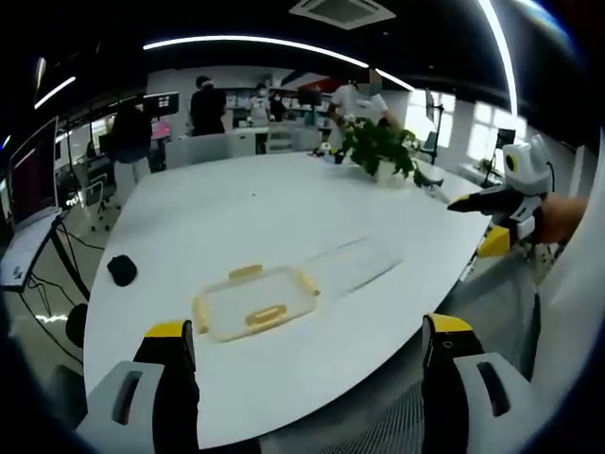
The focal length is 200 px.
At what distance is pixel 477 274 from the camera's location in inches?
11.25

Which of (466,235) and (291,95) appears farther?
(291,95)

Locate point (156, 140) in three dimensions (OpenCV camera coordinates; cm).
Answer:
(-222.9, -129.2, 213.2)

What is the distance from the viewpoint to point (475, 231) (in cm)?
57.4

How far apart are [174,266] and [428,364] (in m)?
0.428

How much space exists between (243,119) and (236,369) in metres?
5.297

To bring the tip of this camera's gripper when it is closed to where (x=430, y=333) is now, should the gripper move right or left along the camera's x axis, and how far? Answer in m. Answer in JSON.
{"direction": "right", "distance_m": 0.066}

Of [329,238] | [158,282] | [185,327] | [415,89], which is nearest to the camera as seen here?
[185,327]

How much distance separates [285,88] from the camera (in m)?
4.425

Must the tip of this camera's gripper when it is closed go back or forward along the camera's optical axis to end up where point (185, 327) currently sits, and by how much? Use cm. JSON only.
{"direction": "back", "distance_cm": 4.1}

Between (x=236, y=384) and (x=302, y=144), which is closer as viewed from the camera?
(x=236, y=384)

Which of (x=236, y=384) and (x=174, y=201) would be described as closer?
(x=236, y=384)

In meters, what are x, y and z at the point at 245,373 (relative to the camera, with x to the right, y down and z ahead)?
(-0.079, 0.185, 0.199)

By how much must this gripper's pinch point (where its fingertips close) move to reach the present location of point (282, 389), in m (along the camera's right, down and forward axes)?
(-0.028, 0.146, 0.062)

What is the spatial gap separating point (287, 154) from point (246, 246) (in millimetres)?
969

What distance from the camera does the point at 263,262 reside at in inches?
15.04

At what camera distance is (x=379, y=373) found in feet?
0.706

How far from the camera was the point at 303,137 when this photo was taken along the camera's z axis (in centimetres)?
278.8

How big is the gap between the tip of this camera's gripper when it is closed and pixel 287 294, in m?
0.209

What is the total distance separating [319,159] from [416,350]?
1120mm

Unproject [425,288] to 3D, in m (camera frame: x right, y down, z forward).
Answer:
(0.240, 0.121, 0.345)

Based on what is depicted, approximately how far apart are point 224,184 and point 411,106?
6.010 m

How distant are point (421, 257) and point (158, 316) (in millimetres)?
557

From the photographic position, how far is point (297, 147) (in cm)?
286.4

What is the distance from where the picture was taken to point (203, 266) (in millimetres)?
354

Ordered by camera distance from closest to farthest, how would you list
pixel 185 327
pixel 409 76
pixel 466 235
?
pixel 185 327, pixel 466 235, pixel 409 76

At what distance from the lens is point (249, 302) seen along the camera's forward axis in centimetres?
29.9
